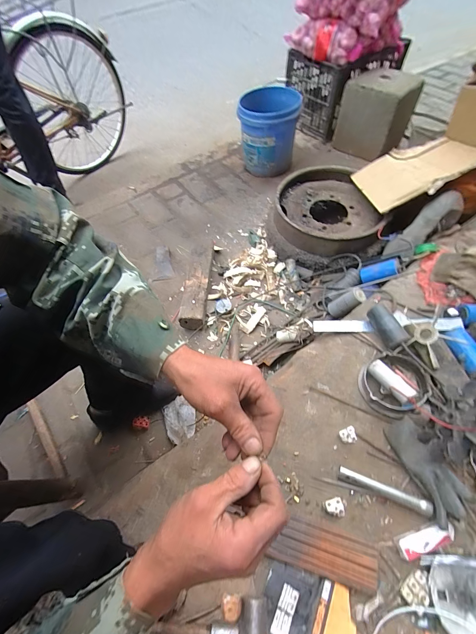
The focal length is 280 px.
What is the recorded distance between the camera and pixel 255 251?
43.01 inches

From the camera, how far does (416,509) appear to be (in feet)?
1.58

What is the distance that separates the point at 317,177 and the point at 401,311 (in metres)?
0.69

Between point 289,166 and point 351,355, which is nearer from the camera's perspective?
point 351,355

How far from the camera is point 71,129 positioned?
1.68 m

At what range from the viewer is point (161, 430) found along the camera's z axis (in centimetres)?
72.8

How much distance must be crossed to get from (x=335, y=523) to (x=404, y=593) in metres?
0.13

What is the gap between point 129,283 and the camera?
1.064 feet

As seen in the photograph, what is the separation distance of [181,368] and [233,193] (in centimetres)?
126.8

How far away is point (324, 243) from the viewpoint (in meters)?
0.92

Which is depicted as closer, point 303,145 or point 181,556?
point 181,556

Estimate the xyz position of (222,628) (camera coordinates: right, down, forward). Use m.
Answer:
(-0.022, 0.457, 0.389)

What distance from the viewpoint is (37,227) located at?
28.5 centimetres

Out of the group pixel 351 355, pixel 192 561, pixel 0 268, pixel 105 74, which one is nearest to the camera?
pixel 192 561

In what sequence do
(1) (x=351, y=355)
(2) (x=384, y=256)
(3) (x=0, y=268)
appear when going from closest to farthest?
(3) (x=0, y=268), (1) (x=351, y=355), (2) (x=384, y=256)

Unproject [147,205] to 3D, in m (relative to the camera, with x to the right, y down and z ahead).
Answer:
(-0.438, -0.538, 1.343)

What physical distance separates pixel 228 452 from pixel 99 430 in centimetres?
60.4

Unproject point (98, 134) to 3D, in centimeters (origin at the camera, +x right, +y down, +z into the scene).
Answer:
(-97.6, -127.1, 194.3)

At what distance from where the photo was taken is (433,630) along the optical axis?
0.41m

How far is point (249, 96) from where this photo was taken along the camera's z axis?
1.27 metres

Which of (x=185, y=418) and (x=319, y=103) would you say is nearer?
(x=185, y=418)

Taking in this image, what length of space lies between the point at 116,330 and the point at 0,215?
14.8 cm

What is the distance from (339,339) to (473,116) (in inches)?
32.77
